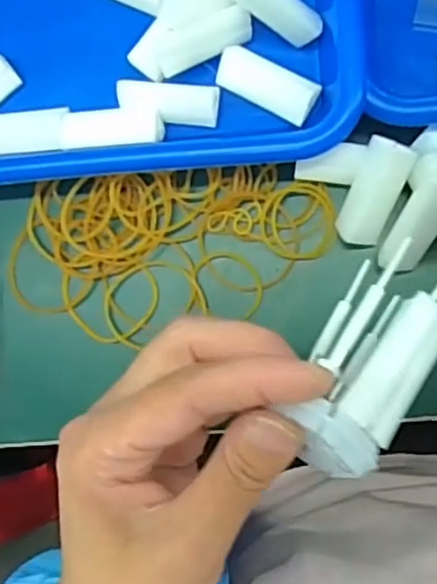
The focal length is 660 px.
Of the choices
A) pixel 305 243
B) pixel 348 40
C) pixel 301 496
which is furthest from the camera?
pixel 301 496

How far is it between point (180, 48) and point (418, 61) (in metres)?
0.11

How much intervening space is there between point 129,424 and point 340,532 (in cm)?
17.4

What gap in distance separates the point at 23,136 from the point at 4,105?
2.6cm

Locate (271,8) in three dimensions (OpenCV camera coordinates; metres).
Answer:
(0.024, -0.127, 0.289)

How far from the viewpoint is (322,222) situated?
0.30 m

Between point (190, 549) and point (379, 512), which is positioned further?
point (379, 512)

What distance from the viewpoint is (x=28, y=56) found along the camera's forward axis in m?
0.33

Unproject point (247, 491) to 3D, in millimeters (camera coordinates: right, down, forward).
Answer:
(9, 61, 206)

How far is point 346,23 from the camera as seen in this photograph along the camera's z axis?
277 millimetres

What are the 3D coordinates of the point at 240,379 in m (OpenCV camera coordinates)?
(0.007, 0.025, 0.192)

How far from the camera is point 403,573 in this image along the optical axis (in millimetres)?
290

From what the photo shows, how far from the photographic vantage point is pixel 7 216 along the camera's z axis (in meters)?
0.33

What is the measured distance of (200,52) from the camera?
29.5 cm

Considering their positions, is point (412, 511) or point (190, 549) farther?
point (412, 511)

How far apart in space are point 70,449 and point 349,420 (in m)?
0.09

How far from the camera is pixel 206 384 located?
0.637 feet

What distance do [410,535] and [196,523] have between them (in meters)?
0.16

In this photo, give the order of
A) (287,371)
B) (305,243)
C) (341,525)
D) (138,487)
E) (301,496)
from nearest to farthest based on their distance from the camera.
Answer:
1. (287,371)
2. (138,487)
3. (305,243)
4. (341,525)
5. (301,496)

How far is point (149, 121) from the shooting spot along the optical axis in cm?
29.9

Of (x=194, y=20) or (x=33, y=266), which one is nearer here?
(x=194, y=20)

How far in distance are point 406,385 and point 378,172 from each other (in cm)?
10.9

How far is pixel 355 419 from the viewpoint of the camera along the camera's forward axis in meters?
0.20
